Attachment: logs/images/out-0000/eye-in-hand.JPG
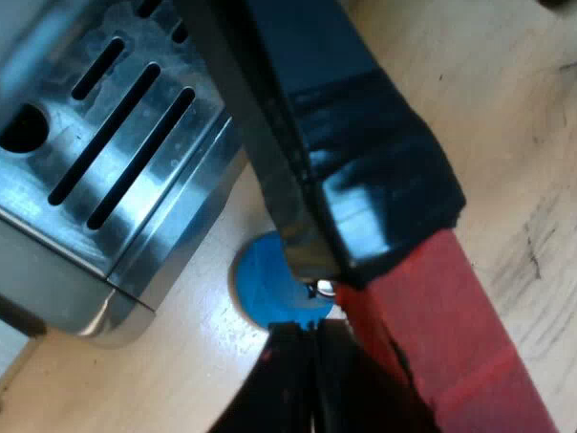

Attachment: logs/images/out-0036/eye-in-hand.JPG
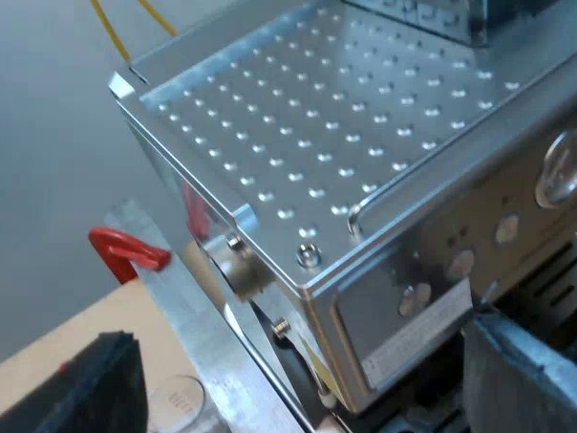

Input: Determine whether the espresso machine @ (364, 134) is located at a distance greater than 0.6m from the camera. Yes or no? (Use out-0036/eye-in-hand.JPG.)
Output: no
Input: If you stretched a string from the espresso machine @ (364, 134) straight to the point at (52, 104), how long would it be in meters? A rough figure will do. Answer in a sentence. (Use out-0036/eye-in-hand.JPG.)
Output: The point at (52, 104) lies at a distance from the espresso machine @ (364, 134) of about 0.78m.
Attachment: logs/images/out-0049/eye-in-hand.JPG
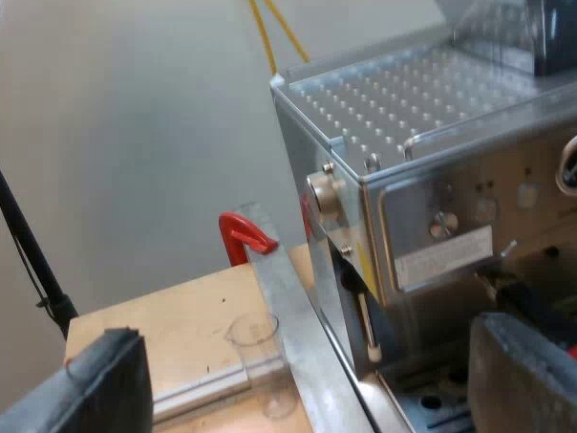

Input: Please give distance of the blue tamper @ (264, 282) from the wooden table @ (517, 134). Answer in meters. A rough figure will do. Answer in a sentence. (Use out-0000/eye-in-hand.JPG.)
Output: The distance separating the blue tamper @ (264, 282) and the wooden table @ (517, 134) is roughly 0.18m.
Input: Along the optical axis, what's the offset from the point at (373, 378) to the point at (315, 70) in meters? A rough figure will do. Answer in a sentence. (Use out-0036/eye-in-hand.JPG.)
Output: The point at (315, 70) is more remote from the camera than the point at (373, 378) by 0.06m.
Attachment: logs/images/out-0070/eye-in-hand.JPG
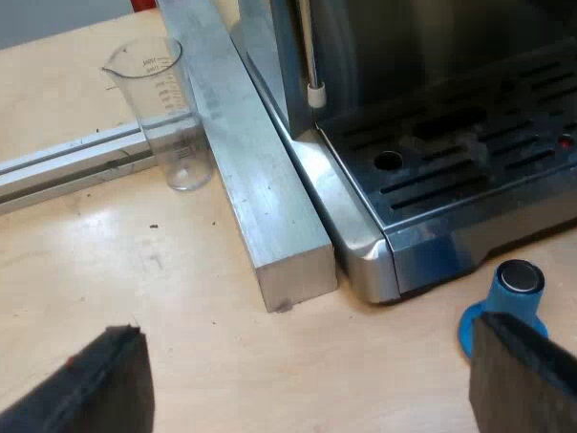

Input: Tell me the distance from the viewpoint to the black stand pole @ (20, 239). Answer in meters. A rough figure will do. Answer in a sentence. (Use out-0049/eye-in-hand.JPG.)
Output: The picture puts the black stand pole @ (20, 239) at a depth of 0.98m.
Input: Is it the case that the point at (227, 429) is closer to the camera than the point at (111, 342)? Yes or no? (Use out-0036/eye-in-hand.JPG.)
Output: no
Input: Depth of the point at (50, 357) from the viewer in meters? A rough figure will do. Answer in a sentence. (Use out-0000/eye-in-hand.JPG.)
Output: Measured from the camera, the point at (50, 357) is 0.25m away.
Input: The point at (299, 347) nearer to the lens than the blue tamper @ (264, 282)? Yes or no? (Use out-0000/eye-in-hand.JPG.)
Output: yes
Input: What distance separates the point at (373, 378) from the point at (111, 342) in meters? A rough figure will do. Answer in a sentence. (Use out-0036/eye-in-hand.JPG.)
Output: From the point at (373, 378) to the point at (111, 342) it is 0.20m.
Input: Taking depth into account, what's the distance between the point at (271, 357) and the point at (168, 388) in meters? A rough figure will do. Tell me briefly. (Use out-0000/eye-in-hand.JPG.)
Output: Straight-line distance, the point at (271, 357) to the point at (168, 388): 0.18m.
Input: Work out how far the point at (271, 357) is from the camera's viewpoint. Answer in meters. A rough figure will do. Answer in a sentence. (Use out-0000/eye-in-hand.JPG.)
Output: Measured from the camera, the point at (271, 357) is 0.10m away.
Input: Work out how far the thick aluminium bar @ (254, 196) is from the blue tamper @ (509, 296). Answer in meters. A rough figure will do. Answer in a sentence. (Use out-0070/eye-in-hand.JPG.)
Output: The thick aluminium bar @ (254, 196) and the blue tamper @ (509, 296) sit about 0.17m from each other.
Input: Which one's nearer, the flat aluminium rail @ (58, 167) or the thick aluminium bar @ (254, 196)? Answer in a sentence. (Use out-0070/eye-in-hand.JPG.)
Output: For the flat aluminium rail @ (58, 167) versus the thick aluminium bar @ (254, 196), closer to the camera is the thick aluminium bar.
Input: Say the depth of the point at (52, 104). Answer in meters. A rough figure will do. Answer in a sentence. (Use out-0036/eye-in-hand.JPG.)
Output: Seen from the camera, the point at (52, 104) lies at a depth of 0.94m.
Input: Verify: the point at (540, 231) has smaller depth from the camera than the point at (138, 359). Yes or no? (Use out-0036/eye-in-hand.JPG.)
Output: no
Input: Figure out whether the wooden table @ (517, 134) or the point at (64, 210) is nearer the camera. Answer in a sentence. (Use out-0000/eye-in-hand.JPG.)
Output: Between the point at (64, 210) and the wooden table @ (517, 134), the one that comes first in depth is the point at (64, 210).
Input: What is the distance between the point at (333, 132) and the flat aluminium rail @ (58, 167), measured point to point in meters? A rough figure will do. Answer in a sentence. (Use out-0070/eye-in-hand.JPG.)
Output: The distance of the point at (333, 132) from the flat aluminium rail @ (58, 167) is about 0.23m.
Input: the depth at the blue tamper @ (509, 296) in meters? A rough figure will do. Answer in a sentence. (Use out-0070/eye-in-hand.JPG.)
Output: Relative to the camera, the blue tamper @ (509, 296) sits at a depth of 0.30m.
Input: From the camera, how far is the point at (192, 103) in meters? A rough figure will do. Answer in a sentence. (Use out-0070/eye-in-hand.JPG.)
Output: The picture puts the point at (192, 103) at a depth of 0.44m.
